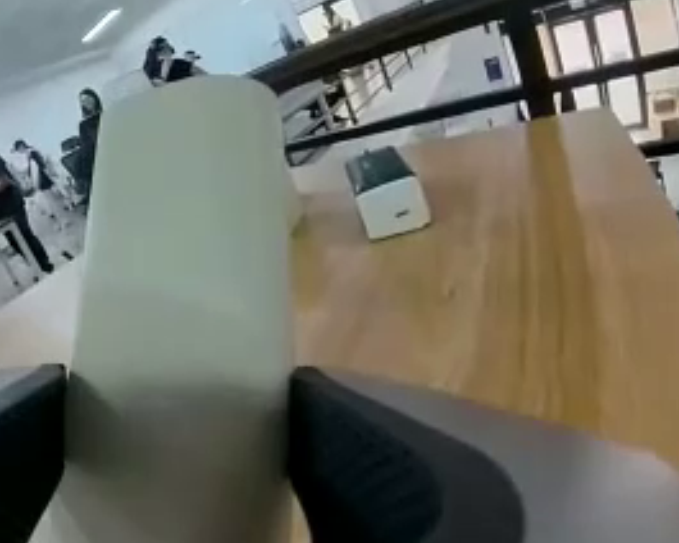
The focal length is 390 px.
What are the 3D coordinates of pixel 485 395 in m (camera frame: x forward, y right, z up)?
(0.323, 0.115, -0.096)

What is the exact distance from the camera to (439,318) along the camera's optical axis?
410mm

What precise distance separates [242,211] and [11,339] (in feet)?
2.516

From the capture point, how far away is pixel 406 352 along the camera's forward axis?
385 millimetres

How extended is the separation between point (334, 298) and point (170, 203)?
399 millimetres

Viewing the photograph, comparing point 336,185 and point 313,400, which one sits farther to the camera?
point 336,185

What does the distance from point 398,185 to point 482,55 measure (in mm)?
6062

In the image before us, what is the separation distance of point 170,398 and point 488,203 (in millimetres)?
545

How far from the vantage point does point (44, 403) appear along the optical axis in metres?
0.074

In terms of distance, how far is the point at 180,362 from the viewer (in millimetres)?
87

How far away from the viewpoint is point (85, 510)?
8.4 centimetres

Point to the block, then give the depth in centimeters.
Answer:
(178,362), 8.7 centimeters

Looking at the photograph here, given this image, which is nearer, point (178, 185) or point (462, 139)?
point (178, 185)

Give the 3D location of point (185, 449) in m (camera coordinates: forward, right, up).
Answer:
(0.088, -0.033, -0.045)

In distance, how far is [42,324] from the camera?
0.600 meters

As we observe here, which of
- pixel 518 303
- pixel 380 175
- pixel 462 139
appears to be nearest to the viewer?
pixel 518 303

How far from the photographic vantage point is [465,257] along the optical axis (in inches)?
18.81

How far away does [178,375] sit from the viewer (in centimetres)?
8.7
